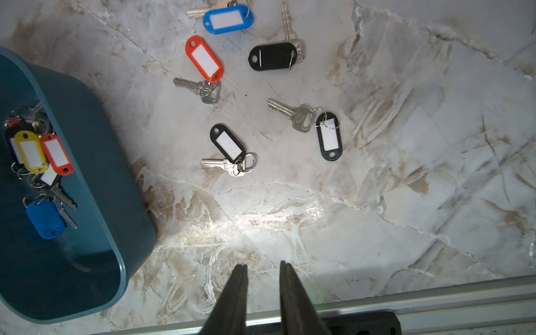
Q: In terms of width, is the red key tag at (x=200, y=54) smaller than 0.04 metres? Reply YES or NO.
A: YES
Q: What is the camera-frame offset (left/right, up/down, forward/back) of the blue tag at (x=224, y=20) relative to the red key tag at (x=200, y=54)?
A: right 0.029 metres; up 0.021 metres; back 0.017 metres
